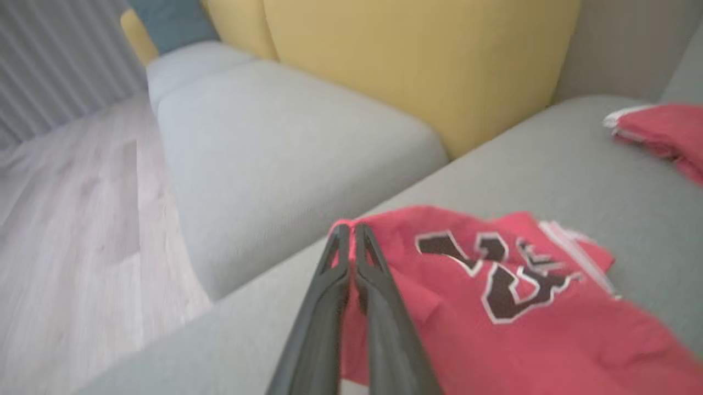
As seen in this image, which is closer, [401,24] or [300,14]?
[401,24]

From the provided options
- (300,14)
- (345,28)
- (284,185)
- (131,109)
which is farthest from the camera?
(131,109)

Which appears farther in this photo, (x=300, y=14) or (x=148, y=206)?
(x=148, y=206)

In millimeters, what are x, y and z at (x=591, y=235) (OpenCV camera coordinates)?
(256, 27, 278)

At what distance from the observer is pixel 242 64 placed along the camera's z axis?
4.000ft

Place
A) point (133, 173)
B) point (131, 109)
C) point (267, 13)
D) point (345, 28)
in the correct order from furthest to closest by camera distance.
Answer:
1. point (131, 109)
2. point (133, 173)
3. point (267, 13)
4. point (345, 28)

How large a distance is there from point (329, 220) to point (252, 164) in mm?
202

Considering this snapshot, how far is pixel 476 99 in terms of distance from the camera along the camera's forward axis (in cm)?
53.2

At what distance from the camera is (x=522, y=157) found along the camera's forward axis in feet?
1.32

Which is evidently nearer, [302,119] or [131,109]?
[302,119]

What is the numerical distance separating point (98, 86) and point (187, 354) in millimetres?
3415

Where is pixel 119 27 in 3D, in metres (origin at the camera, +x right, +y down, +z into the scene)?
(-2.138, -1.685, 2.328)

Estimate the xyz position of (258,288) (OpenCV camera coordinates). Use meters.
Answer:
(-0.117, 0.100, 0.336)

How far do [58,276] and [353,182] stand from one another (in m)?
1.21

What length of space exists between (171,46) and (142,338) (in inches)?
80.49

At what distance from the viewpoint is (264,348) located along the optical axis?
0.865 ft

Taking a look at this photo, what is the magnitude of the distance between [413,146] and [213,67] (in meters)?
1.18

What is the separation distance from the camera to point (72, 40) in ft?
7.19

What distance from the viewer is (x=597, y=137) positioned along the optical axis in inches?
15.92

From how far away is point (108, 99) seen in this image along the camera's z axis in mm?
2544

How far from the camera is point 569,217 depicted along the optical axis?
300 mm

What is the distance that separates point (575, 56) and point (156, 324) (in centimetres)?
127.0

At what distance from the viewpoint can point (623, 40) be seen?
0.51m
